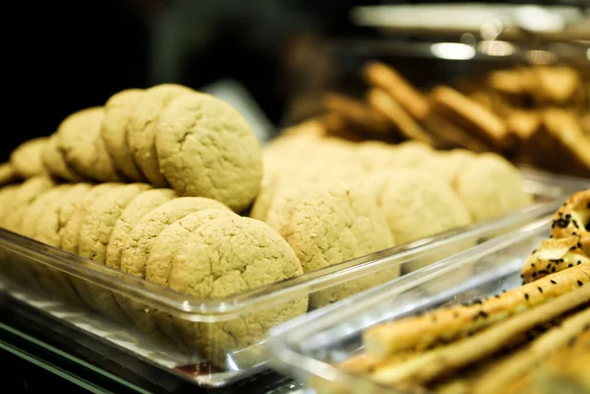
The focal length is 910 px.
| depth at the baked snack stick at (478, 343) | 38 cm |
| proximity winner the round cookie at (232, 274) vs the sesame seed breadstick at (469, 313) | the sesame seed breadstick |
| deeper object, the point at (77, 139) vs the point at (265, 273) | the point at (77, 139) |
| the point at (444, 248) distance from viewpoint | 55 cm |
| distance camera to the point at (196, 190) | 56 cm |
